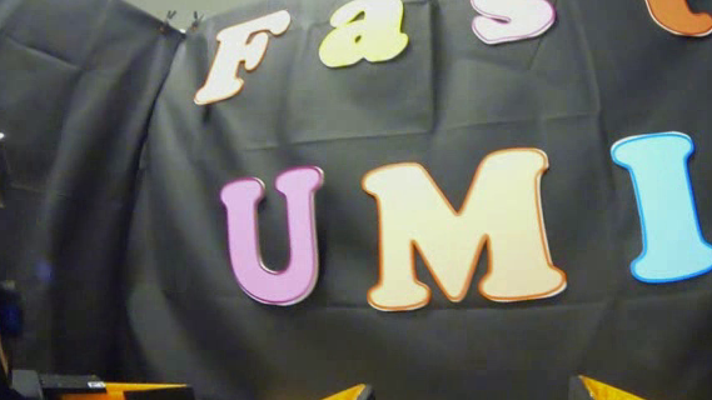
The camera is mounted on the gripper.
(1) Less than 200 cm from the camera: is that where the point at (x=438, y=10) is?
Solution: Yep.
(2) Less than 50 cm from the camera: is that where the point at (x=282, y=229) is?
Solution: Nope.
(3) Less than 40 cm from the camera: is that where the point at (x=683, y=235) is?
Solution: Nope.
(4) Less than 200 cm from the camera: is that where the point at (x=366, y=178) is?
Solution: Yep.
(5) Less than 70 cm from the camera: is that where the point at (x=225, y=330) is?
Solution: Nope.
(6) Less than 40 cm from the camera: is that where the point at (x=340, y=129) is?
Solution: Nope.
